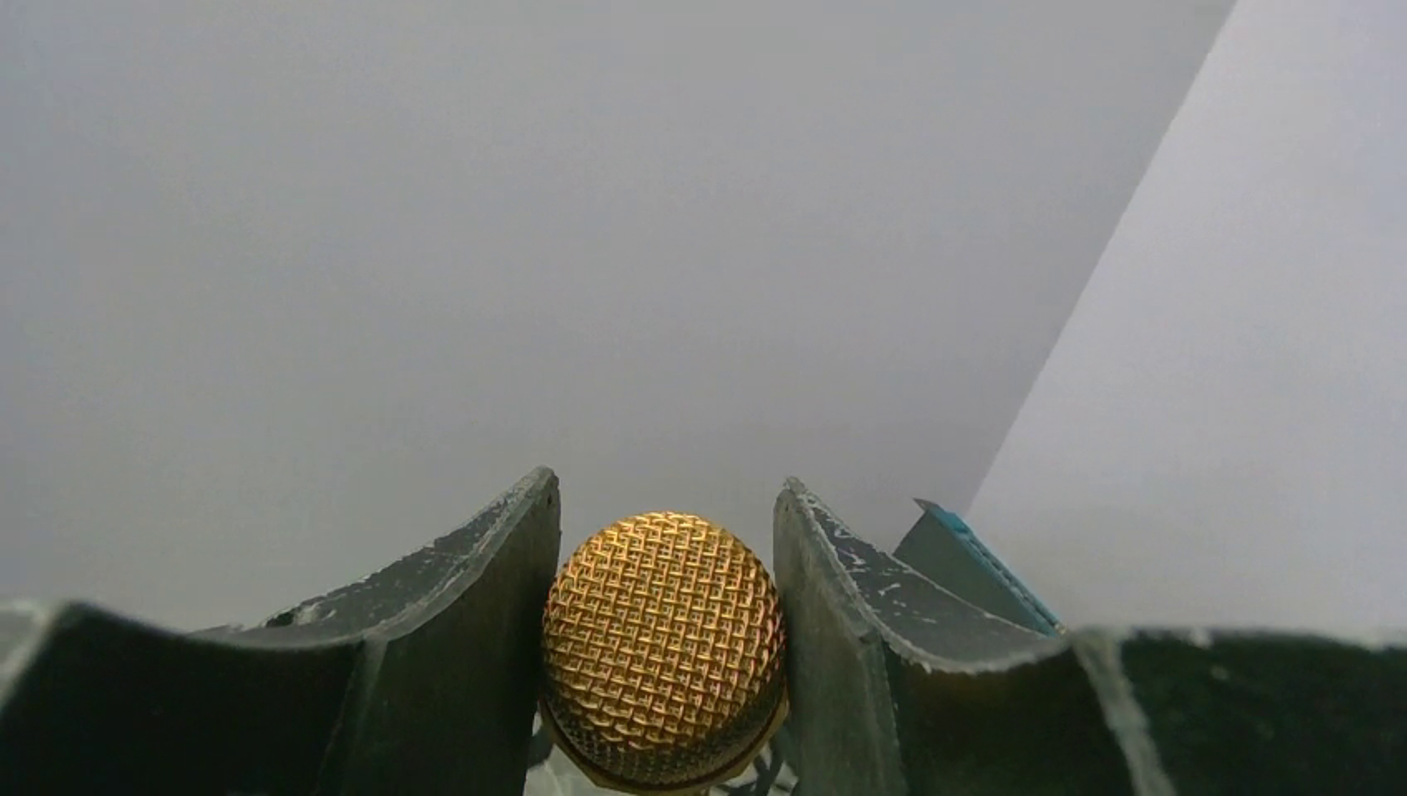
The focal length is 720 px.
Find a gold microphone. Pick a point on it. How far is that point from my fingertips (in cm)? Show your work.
Where the fingertips would meet: pixel (672, 487), depth ≈ 14.9 cm
Gold microphone: pixel (661, 621), depth ≈ 11.9 cm
Forward = object depth - fingertip depth = 11.9 - 14.9 = -3.0 cm
Right of the fingertips ≈ -0.1 cm
Down from the fingertips ≈ 1.9 cm
Straight-line distance = sqrt(forward^2 + right^2 + down^2) = sqrt((-3.0)^2 + (-0.1)^2 + 1.9^2) = 3.6 cm
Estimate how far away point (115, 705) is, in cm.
3.9
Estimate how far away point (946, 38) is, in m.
0.573
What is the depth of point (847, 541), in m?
0.106
